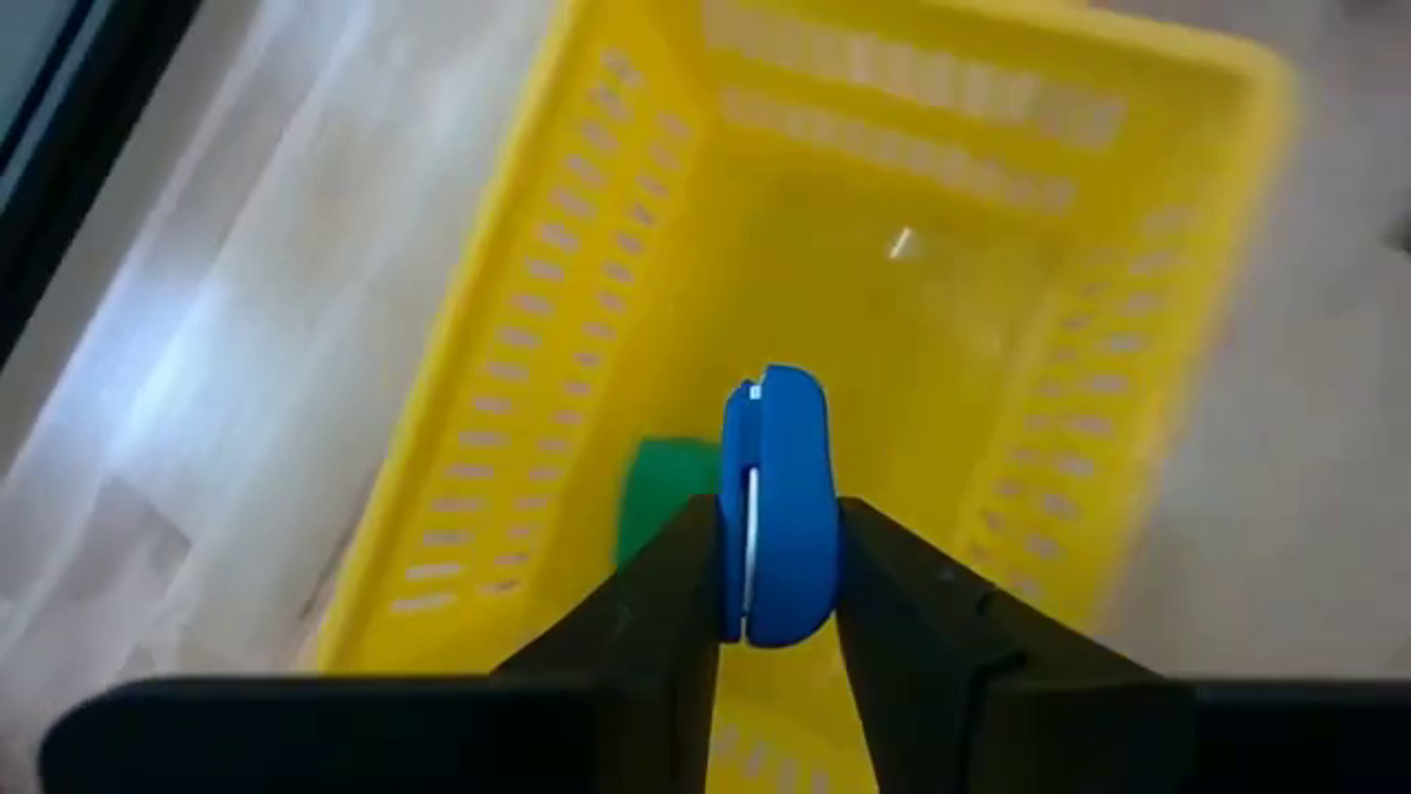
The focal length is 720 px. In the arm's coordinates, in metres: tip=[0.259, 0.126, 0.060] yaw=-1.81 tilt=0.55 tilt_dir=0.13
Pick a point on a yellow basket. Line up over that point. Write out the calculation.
Yellow basket: pixel (909, 197)
Going straight down, the gripper lands at: (778, 529)
Error right in the picture ≈ 0.026 m
Error up in the picture ≈ 0.076 m
Picture right, in the arm's axes = (cos(yaw), sin(yaw)) = (cos(-1.81), sin(-1.81)) = (-0.237, -0.972)
Picture up, in the arm's axes = (-sin(yaw), cos(yaw)) = (0.972, -0.237)
Move = error right × picture right + error up × picture up = 0.026 × (-0.237, -0.972) + 0.076 × (0.972, -0.237) = (0.068, -0.043) m
Goal = tip + move = (0.259, 0.126) + (0.068, -0.043) = (0.327, 0.083) m
Length of the move = √(0.068² + (-0.043)²) = 0.080 m
Lined up to begin with (within 0.02 m)? 0.080 ≥ 0.02, so no
